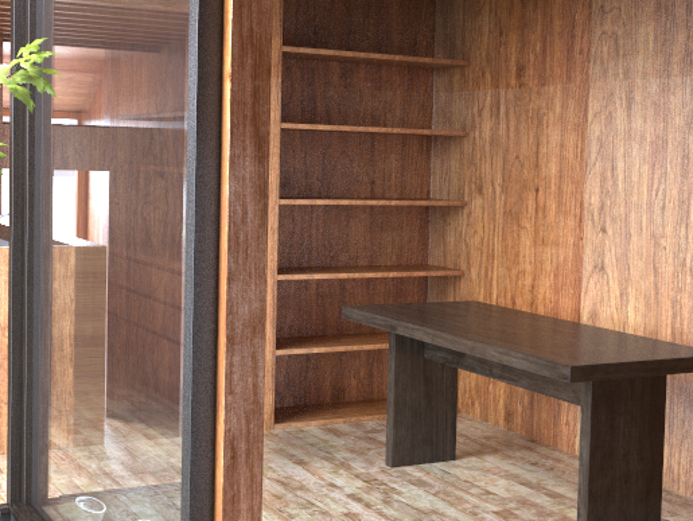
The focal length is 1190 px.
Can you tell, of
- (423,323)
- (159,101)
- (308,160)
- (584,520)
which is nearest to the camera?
(159,101)

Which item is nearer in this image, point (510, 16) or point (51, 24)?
point (51, 24)

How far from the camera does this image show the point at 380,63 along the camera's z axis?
648 centimetres

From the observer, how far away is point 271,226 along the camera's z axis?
19.5 feet

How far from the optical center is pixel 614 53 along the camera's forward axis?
532cm

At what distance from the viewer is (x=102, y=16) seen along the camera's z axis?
3692mm

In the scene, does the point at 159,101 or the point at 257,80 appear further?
the point at 159,101

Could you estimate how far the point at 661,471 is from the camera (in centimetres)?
422

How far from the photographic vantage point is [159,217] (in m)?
3.22

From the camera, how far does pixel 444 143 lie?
21.8 ft

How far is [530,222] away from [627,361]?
2020 millimetres

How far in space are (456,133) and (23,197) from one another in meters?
2.59

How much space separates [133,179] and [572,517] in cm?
227

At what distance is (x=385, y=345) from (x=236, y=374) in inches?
140

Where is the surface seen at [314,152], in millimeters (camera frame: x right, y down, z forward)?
(-172, -582, 6452)

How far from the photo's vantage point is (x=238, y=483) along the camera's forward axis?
2.81m

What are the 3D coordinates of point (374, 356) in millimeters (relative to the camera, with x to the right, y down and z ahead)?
(161, 537, 6727)

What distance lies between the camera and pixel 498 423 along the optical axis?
20.4ft

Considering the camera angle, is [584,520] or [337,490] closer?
[584,520]

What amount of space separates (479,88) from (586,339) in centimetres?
224

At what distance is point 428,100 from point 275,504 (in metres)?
2.82

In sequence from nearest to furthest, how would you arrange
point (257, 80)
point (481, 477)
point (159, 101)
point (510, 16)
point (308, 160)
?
point (257, 80)
point (159, 101)
point (481, 477)
point (510, 16)
point (308, 160)

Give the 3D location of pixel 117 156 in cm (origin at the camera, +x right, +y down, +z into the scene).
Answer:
(-67, -31, 357)
